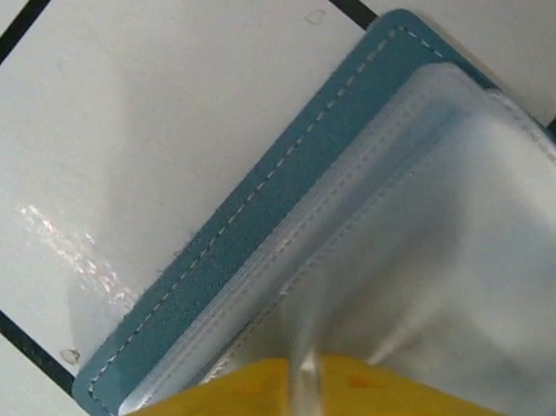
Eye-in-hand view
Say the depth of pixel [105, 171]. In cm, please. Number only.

10.9

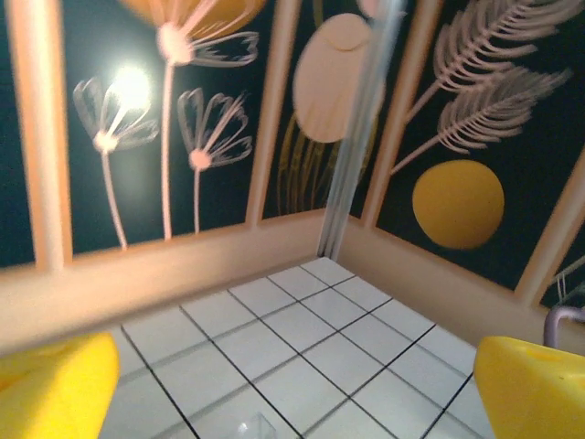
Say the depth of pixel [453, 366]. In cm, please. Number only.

61.1

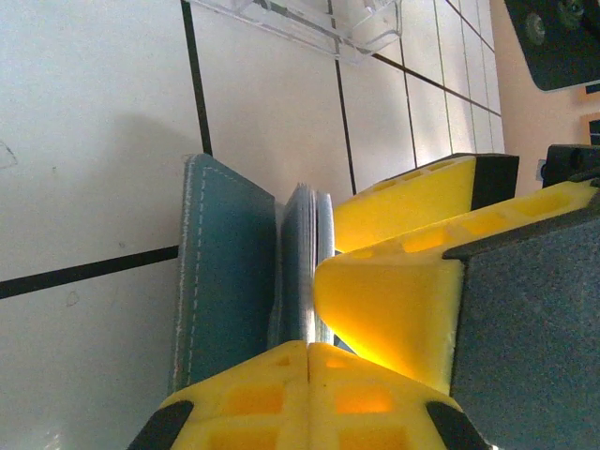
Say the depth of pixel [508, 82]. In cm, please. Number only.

61.4

